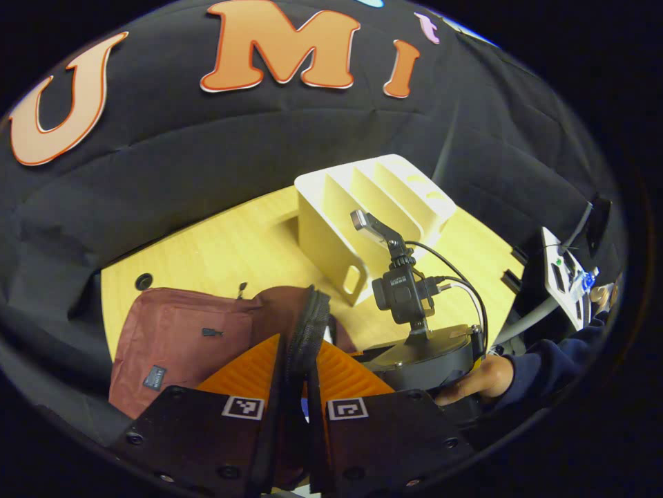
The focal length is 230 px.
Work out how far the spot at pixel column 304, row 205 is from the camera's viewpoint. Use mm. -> 410 millimetres.
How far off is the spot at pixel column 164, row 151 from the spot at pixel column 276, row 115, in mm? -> 259 millimetres.
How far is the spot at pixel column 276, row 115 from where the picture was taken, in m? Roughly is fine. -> 0.40 metres.
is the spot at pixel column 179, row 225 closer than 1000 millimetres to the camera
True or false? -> True.
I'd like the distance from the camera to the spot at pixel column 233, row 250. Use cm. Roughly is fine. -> 49 centimetres.
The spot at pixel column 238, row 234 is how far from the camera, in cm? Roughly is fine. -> 52 centimetres.
